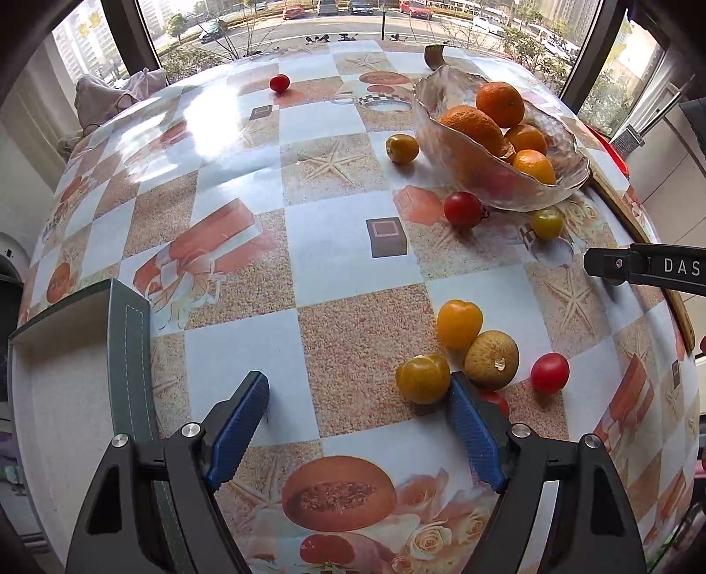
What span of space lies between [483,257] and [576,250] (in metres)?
0.086

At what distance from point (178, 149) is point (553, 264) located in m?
0.310

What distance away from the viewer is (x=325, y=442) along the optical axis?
109 millimetres

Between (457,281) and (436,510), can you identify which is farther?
(457,281)

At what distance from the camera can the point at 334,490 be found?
0.101 meters

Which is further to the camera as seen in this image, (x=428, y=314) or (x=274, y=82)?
(x=274, y=82)

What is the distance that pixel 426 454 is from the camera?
0.351 ft

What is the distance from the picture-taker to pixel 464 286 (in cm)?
13.4

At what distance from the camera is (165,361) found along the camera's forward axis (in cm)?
12.0

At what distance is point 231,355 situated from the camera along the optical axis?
0.122 m

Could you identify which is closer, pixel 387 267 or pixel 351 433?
pixel 351 433

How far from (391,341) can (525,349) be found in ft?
0.241

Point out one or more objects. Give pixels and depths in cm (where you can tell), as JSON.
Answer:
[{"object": "glass bowl", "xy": [569, 175]}, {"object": "tan longan", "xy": [491, 360], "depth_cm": 10.1}, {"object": "yellow tomato", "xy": [422, 379], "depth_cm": 10.0}, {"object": "red tomato", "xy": [550, 372], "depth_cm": 10.3}, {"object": "grey-green box", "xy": [128, 345], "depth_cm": 10.2}]

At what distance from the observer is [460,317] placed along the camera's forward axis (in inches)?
4.40

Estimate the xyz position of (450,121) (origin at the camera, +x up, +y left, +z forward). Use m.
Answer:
(0.091, -0.048, 0.110)

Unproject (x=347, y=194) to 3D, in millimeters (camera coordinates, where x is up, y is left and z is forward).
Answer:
(64, 5, 154)

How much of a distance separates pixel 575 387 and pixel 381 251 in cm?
13.9

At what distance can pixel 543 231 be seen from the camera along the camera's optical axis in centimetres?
13.5
